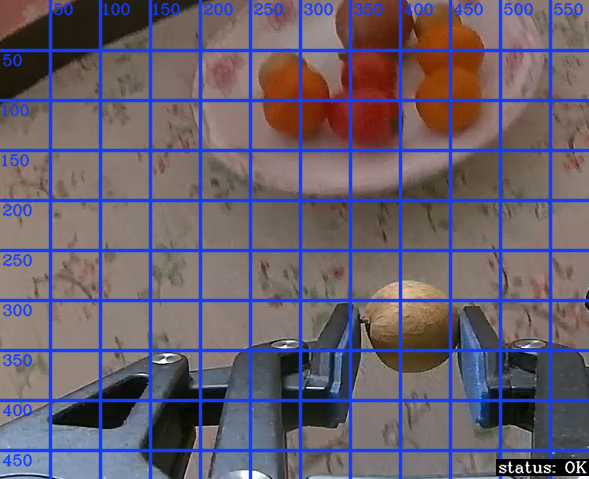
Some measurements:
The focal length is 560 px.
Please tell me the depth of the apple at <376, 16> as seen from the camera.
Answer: 27.7cm
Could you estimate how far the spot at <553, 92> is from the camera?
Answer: 26.5cm
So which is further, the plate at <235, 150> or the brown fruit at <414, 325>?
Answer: the plate
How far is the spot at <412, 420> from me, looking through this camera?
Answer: 20.1cm
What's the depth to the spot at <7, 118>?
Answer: 38.1cm
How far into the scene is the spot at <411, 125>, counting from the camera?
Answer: 26.8cm
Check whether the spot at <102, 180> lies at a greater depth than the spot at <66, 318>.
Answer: yes
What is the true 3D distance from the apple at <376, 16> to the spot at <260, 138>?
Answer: 8.9cm
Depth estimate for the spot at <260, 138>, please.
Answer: 28.2cm
